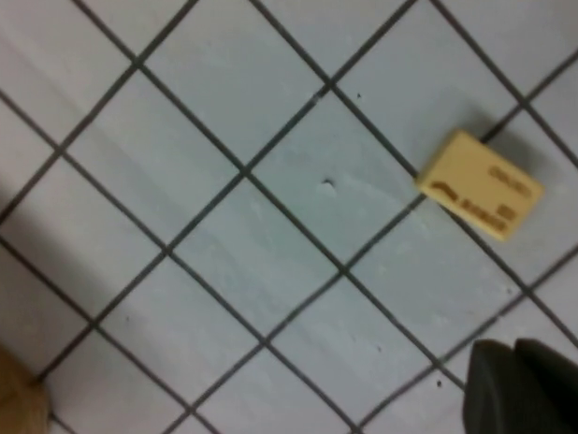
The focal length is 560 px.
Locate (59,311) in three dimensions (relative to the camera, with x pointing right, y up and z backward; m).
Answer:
(-0.094, -0.039, -0.230)

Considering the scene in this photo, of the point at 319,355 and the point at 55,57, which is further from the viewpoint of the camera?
the point at 319,355

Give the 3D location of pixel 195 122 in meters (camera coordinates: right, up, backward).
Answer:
(-0.035, 0.036, -0.212)

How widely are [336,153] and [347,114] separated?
0.015 meters

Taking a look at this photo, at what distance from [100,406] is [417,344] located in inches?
5.51

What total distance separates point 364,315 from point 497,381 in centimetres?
14.0

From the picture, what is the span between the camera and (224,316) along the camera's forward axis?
235 mm

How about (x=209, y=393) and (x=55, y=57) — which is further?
(x=209, y=393)

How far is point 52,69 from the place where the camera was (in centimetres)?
21.0

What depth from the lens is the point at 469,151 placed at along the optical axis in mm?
205

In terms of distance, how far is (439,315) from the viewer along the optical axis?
236mm

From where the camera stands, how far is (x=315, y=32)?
206 mm

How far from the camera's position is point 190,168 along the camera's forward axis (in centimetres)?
22.0

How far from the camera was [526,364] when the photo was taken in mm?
104

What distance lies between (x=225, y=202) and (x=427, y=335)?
101 millimetres

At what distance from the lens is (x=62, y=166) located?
0.702ft

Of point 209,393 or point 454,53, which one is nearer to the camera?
point 454,53
